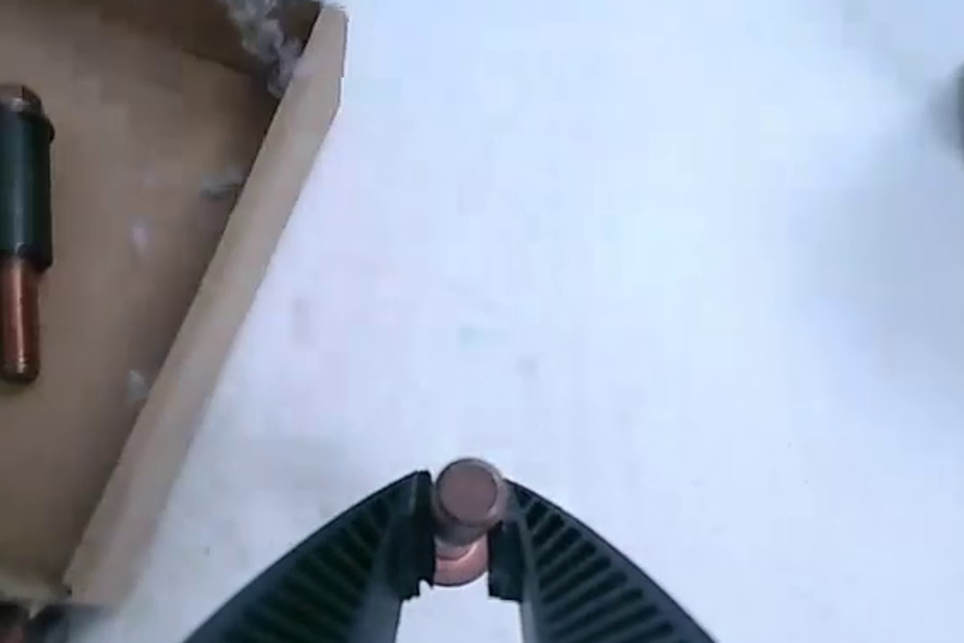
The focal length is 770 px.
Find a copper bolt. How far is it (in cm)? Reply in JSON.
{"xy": [16, 277], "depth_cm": 19.2}
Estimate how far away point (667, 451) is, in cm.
23.1
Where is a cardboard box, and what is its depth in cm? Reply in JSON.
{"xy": [55, 470], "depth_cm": 18.9}
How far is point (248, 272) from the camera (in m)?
0.202
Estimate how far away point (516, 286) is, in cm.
23.7
